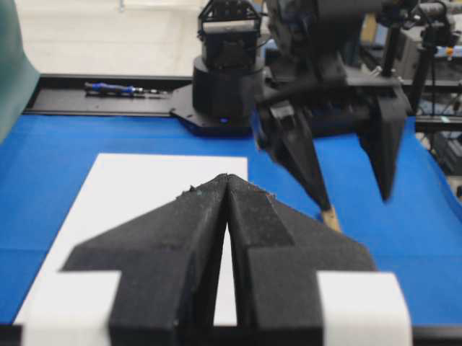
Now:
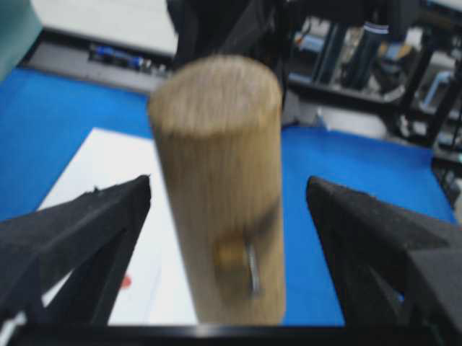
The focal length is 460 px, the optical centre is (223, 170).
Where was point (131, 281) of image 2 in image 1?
hidden
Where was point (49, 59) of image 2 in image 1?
[50, 102]
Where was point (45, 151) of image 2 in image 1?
[59, 180]
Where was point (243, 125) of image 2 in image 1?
moved
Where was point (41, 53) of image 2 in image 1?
[42, 99]
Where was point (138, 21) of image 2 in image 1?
[131, 57]
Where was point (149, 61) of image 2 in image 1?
[140, 87]
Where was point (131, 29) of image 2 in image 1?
[125, 66]
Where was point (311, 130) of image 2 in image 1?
hidden
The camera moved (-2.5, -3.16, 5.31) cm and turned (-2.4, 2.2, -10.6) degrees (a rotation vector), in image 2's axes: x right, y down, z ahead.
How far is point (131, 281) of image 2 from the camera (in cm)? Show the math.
Same point in image 1: hidden, so can't triangulate
Depth by eye ≈ 40.4 cm
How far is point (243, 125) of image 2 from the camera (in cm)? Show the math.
Same point in image 1: it moved, so can't triangulate
Depth by eye ≈ 13.2 cm
